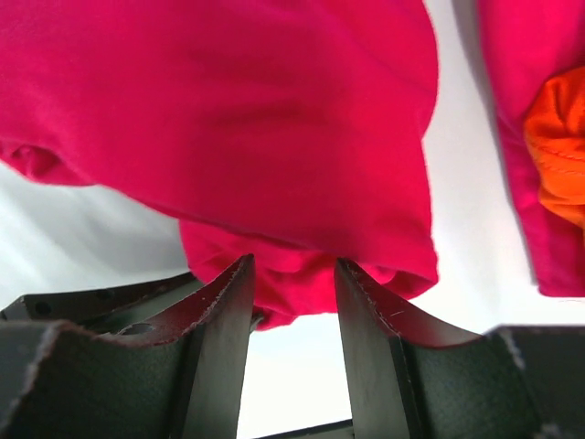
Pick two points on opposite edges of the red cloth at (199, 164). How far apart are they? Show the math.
True size: about 17.1 cm
Endpoints: (9, 164), (423, 164)
Size in pixels = 423 - 9 = 414 px
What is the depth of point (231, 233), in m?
0.192
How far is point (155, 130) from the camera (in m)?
0.113
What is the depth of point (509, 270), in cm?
25.2
